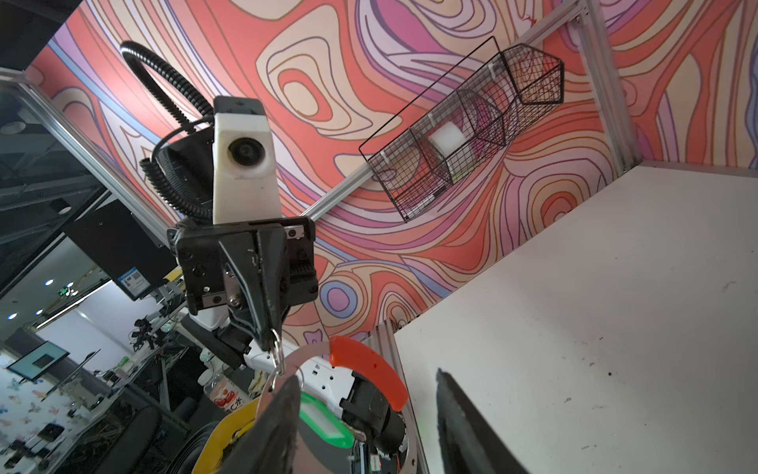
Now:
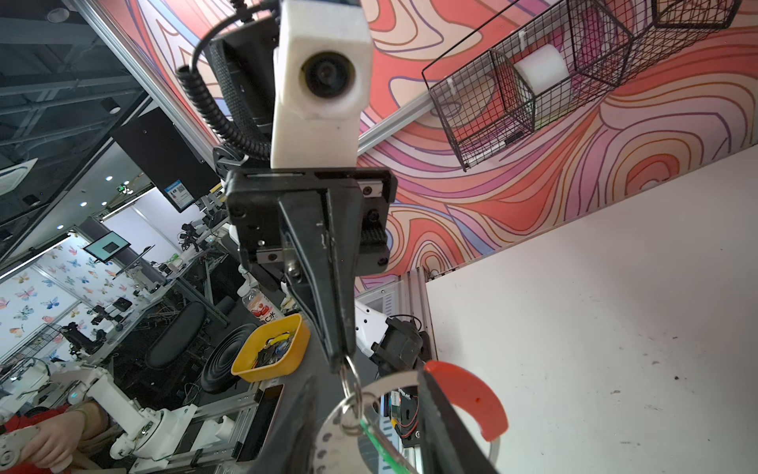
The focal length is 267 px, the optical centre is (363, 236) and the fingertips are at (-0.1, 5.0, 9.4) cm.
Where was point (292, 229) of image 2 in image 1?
[229, 257]
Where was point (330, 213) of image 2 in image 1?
[259, 244]
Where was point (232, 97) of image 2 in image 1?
[178, 185]
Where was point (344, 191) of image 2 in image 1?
[270, 230]
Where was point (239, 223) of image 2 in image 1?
[187, 265]
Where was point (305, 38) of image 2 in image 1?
[229, 131]
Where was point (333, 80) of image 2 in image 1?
[250, 154]
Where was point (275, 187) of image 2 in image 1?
[215, 232]
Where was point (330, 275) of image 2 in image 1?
[259, 282]
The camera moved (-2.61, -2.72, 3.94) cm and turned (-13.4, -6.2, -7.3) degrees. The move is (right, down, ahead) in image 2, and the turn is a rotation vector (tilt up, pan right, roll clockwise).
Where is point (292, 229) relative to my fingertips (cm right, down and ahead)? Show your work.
In image 1: (229, 257)
Lens distortion: small, but non-square pixels can throw off triangulation
Estimated depth ≈ 12.8 cm
Right of the camera = (x − centre x) × depth ÷ focal length = (292 − 363) × 12.8 ÷ 267 = -3.4 cm
Down from the camera = (y − centre y) × depth ÷ focal length = (229 − 236) × 12.8 ÷ 267 = -0.3 cm
Offset = (right, down, depth) − fingertips = (-3.4, -0.3, 12.8) − (-0.1, 5.0, 9.4) = (-3.3, -5.3, 3.4) cm
Would the fingertips close on that exact spot? no
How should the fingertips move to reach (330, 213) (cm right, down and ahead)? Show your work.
In image 1: (259, 244)
Lens distortion: small, but non-square pixels can throw off triangulation
Estimated depth ≈ 13.5 cm
Right of the camera = (x − centre x) × depth ÷ focal length = (330 − 363) × 13.5 ÷ 267 = -1.7 cm
Down from the camera = (y − centre y) × depth ÷ focal length = (213 − 236) × 13.5 ÷ 267 = -1.2 cm
Offset = (right, down, depth) − fingertips = (-1.7, -1.2, 13.5) − (-0.1, 5.0, 9.4) = (-1.6, -6.2, 4.1) cm
Would the fingertips close on that exact spot? no
